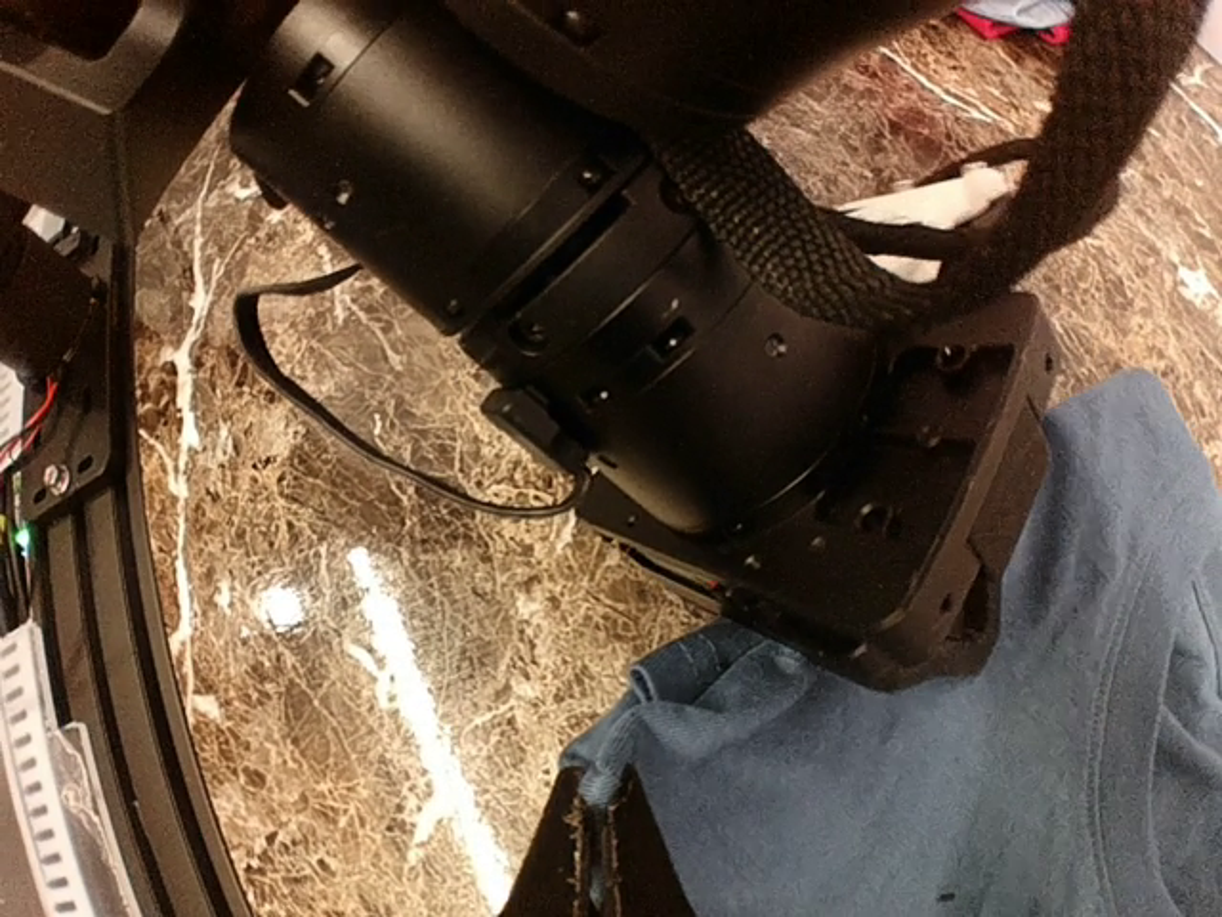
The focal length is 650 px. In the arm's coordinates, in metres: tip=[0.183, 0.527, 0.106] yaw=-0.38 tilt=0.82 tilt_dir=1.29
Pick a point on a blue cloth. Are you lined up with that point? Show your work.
Blue cloth: pixel (1045, 784)
Going straight down, the gripper lands at: (628, 751)
Gap right in the image ≈ 0.132 m
Gap up in the image ≈ -0.025 m
Image right, in the arm's axes = (cos(yaw), sin(yaw)) = (cos(-0.38), sin(-0.38)) = (0.929, -0.371)
Image up, in the arm's axes = (-sin(yaw), cos(yaw)) = (0.371, 0.929)
Move = gap right * image right + gap up * image up = 0.132 * (0.929, -0.371) + (-0.025) * (0.371, 0.929) = (0.113, -0.072) m
New position = tip + move = (0.183, 0.527) + (0.113, -0.072) = (0.296, 0.455) m
Length of the move = sqrt(0.113^2 + (-0.072)^2) = 0.134 m
Lined up (within 0.02 m)? 0.134 >= 0.02, so no
